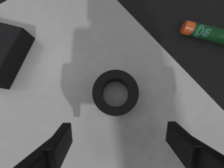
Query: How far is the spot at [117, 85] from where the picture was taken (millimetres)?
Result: The spot at [117, 85] sits about 135 millimetres away.
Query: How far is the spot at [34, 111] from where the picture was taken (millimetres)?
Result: The spot at [34, 111] sits about 131 millimetres away.
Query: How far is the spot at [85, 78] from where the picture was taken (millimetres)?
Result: The spot at [85, 78] sits about 139 millimetres away.
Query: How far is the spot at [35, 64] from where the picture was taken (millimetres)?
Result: The spot at [35, 64] sits about 146 millimetres away.
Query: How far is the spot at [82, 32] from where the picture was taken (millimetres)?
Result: The spot at [82, 32] sits about 155 millimetres away.
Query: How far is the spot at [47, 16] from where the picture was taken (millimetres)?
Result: The spot at [47, 16] sits about 164 millimetres away.
